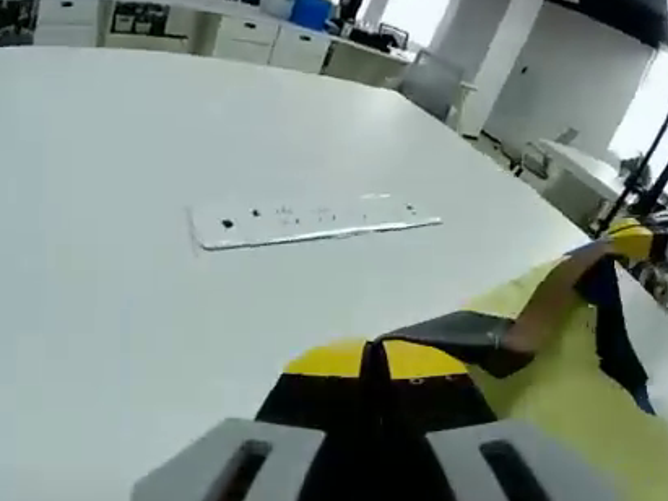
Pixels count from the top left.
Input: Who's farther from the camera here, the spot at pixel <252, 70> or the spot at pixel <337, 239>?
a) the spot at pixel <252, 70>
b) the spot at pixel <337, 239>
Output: a) the spot at pixel <252, 70>
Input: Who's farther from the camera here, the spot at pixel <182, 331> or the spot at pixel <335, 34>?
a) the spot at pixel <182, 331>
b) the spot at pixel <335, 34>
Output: b) the spot at pixel <335, 34>
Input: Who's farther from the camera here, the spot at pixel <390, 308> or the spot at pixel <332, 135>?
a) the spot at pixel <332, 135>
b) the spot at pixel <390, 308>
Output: a) the spot at pixel <332, 135>
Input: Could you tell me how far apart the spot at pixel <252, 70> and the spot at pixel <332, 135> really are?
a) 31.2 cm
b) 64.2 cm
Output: a) 31.2 cm
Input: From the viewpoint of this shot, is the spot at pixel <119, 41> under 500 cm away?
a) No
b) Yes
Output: b) Yes
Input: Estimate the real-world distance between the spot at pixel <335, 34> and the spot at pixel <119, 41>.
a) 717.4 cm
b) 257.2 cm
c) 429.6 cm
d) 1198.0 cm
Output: b) 257.2 cm
